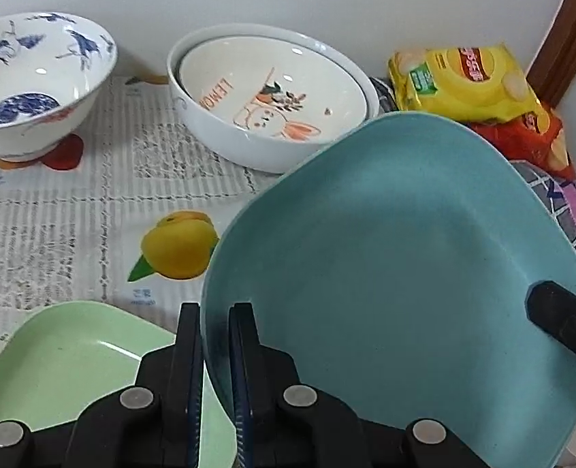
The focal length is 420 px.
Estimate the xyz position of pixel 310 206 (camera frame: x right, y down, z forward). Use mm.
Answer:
(8, -10, 151)

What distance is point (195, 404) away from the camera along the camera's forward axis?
80mm

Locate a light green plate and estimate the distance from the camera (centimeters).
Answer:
[78, 390], 21.4 centimeters

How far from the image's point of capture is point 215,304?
119 mm

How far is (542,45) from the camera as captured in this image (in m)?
0.571

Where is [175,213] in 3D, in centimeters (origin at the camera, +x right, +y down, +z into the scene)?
(-8.7, -1.6, 31.6)

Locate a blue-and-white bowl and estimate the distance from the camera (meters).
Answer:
[13,90], 0.322 meters

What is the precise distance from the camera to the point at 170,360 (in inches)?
3.65

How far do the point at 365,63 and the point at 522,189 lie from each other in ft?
1.335

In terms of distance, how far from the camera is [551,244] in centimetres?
15.3

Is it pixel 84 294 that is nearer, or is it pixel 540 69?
pixel 84 294

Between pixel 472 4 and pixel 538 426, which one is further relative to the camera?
pixel 472 4

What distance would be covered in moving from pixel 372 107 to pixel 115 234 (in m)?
0.251

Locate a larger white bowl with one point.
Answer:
(268, 103)

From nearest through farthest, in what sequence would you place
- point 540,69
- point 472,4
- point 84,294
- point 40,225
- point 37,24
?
point 84,294 → point 40,225 → point 37,24 → point 472,4 → point 540,69

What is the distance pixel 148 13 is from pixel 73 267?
27.3 cm

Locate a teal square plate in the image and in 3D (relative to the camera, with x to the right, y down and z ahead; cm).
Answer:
[397,281], at (4.2, 1.8, 15.8)

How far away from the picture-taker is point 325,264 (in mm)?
151

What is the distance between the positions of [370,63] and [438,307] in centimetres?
43.6

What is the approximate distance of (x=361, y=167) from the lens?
6.25 inches

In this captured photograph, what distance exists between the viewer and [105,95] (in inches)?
15.08
